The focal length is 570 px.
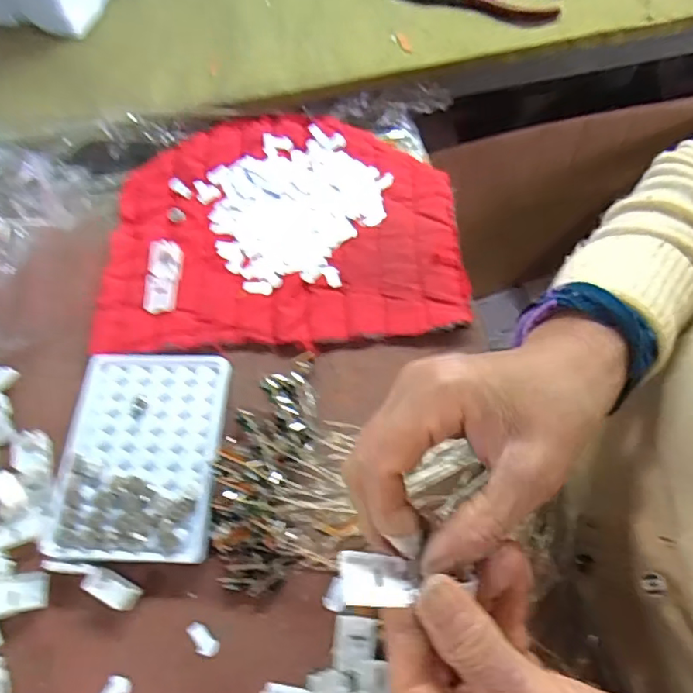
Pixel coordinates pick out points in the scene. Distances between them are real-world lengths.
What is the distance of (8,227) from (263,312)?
7.07 inches

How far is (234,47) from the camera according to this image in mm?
500

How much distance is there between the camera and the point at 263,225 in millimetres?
445

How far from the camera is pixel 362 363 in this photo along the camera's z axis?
1.300ft

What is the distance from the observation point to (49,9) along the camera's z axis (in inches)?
20.53

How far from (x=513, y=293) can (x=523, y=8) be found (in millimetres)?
642

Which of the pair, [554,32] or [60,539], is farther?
[554,32]

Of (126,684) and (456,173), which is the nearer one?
(126,684)

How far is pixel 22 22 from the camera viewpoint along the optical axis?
21.46 inches

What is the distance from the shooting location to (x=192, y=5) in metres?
0.52

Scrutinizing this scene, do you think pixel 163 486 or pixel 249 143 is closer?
pixel 163 486

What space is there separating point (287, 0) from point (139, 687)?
55.0 centimetres

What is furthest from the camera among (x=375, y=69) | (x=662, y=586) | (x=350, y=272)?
(x=375, y=69)

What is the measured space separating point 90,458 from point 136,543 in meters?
0.07

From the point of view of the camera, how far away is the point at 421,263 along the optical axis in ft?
1.39

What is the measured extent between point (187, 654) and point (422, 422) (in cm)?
21.7

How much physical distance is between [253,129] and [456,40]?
18.6 centimetres

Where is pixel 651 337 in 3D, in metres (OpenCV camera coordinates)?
(0.139, -0.004, 0.261)

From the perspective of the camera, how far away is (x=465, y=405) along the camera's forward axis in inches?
8.46

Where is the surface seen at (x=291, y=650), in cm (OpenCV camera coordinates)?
(-3.1, 17.0, 32.1)

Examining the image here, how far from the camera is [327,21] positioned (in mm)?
509

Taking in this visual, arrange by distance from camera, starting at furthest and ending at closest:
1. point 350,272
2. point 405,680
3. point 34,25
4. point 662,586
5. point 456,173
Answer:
1. point 456,173
2. point 34,25
3. point 350,272
4. point 662,586
5. point 405,680

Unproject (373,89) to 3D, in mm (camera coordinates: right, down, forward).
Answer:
(23, -221, 493)
